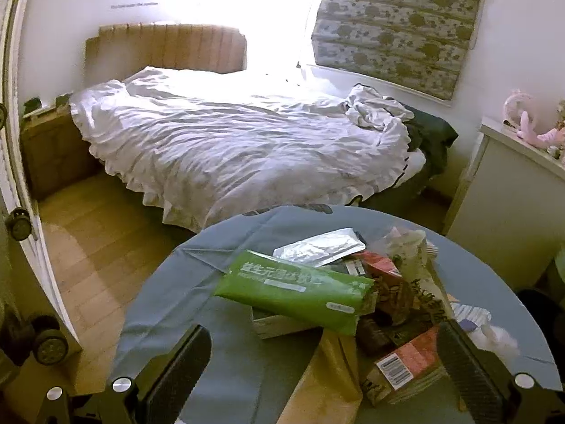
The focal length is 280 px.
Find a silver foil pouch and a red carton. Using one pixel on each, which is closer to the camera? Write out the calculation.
Silver foil pouch: pixel (318, 247), depth ≈ 30.0 cm
Red carton: pixel (409, 359), depth ≈ 22.2 cm
Comparison: 22.2 < 30.0
Closer: red carton
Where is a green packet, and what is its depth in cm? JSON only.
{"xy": [294, 291], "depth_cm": 24.3}
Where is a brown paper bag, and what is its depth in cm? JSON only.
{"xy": [325, 398], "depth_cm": 21.9}
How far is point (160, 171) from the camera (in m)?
0.82
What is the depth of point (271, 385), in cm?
23.1
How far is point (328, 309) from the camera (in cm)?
22.8
